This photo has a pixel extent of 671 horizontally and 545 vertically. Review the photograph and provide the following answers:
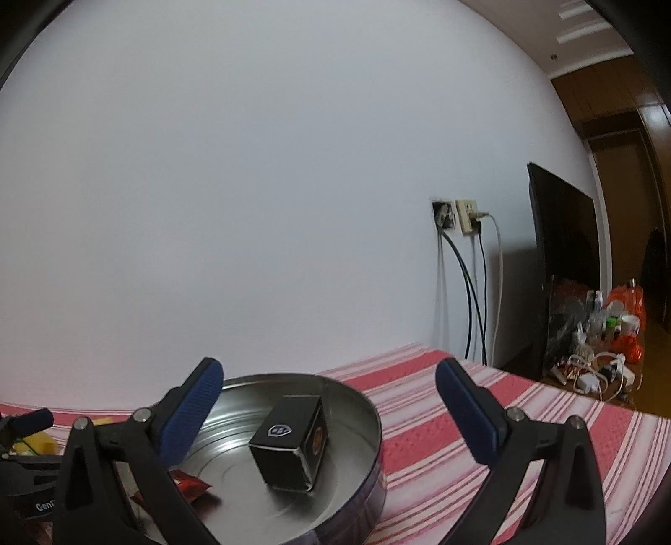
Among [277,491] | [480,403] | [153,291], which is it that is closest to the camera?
[480,403]

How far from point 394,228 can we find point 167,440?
0.51 m

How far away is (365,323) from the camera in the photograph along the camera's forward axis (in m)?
0.48

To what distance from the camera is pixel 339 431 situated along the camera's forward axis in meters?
0.25

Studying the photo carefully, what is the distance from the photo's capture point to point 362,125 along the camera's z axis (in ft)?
1.52

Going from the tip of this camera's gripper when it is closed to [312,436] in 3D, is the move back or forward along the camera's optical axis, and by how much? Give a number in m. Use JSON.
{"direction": "forward", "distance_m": 0.067}

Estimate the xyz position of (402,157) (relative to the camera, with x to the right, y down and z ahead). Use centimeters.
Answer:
(16.3, -28.3, 49.9)

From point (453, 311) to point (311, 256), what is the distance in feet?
1.21

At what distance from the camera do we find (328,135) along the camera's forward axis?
44.0cm

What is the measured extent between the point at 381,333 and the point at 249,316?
25.6 cm

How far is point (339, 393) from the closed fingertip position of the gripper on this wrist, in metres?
0.16

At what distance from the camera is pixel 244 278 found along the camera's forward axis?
1.322 feet

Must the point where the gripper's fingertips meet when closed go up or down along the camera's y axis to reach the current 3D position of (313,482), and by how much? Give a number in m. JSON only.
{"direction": "down", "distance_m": 0.137}

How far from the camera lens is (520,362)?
667mm

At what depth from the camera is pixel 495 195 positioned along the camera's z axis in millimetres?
617

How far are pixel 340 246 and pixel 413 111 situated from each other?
0.41 m

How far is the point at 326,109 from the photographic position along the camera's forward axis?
1.425 ft

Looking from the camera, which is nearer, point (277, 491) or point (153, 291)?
point (277, 491)

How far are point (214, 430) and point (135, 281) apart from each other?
0.27m

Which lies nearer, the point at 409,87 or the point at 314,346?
the point at 314,346

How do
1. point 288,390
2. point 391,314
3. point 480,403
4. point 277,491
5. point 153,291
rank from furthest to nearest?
point 391,314, point 153,291, point 288,390, point 277,491, point 480,403

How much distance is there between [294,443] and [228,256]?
1.010ft

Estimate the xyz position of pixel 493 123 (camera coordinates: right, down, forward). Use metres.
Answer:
(0.578, -0.570, 0.625)

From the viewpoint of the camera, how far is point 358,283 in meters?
0.47

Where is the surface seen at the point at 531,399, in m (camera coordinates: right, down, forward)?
(0.251, 0.140, 0.219)

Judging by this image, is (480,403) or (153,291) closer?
(480,403)

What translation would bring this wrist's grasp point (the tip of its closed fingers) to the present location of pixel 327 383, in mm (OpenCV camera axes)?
(-2, 75, 150)
